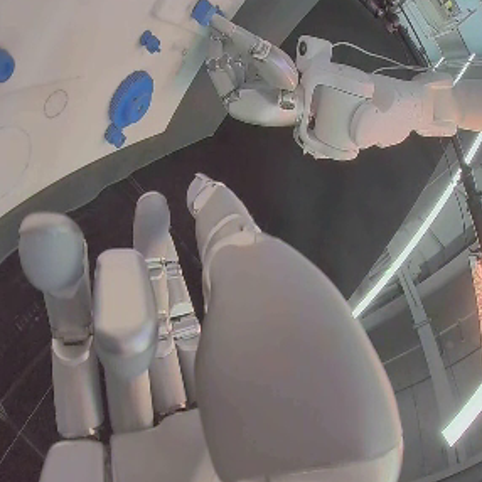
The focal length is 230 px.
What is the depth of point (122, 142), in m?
0.247
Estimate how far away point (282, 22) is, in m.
0.414
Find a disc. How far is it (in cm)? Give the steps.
Position in the image: (132, 96)
Endpoints: (115, 127), (147, 73)
Size in pixels = √((147 - 115)² + (127 - 73)²) = 63 px
Actual size ≈ 6.1 cm
Depth = focal length · actual size / size in pixels = 230 · 6.1 / 63 = 22.3 cm
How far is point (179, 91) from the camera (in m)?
0.327
